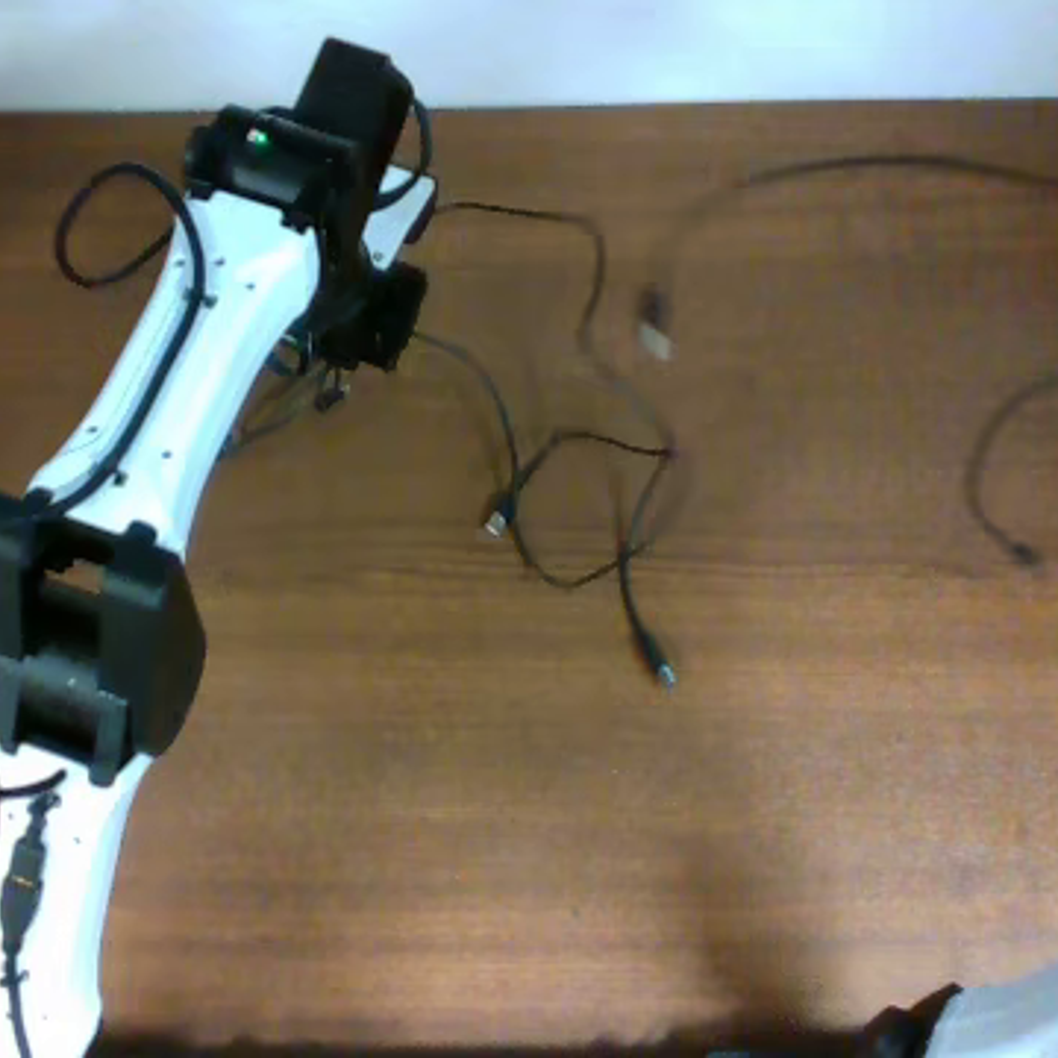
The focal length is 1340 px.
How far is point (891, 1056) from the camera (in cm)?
69.8
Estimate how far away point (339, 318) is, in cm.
76.7
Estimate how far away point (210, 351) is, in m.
0.58
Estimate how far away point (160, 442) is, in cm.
55.8
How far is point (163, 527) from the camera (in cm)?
54.5
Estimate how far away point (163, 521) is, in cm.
54.4
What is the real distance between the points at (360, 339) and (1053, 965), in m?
0.48
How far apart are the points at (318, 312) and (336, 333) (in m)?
0.04
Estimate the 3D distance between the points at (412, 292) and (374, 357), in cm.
4.5
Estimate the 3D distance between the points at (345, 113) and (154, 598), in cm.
29.8
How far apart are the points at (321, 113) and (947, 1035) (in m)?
0.56
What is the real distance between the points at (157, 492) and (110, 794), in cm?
14.8
